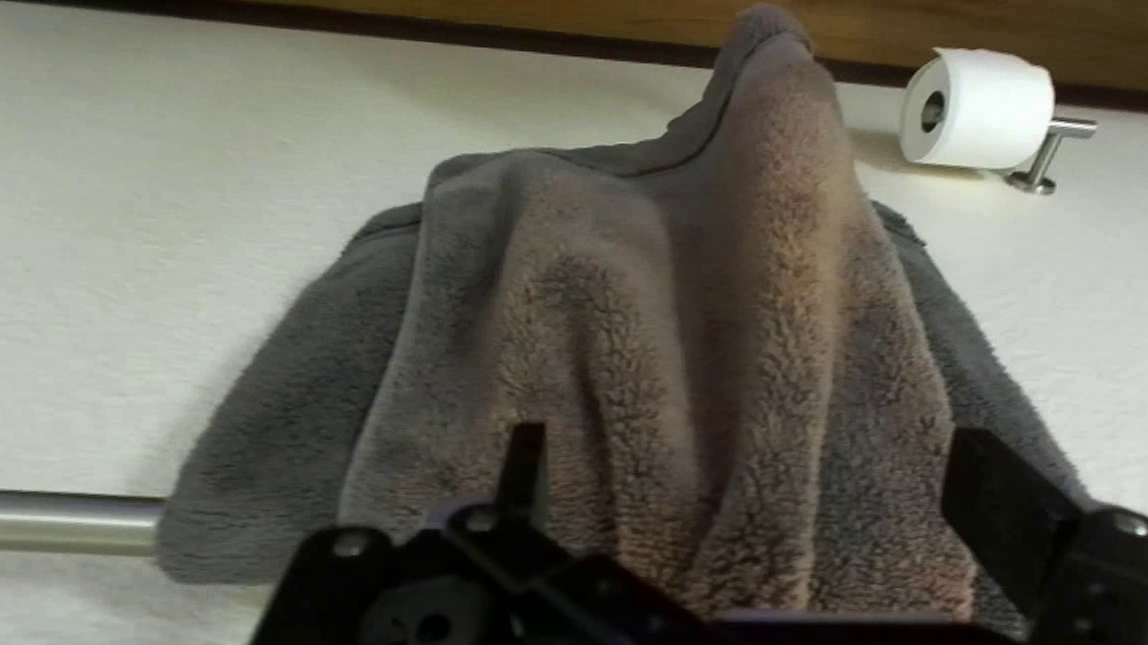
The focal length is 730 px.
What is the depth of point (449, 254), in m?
0.342
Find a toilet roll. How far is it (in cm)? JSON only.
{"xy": [987, 109], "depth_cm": 79.8}
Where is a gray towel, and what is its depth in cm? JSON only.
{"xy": [283, 430], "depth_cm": 25.5}
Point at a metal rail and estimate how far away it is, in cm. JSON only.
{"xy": [64, 522], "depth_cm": 24.3}
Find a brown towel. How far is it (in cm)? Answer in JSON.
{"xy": [615, 332], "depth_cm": 24.9}
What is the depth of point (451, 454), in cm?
23.6
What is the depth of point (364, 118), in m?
0.813
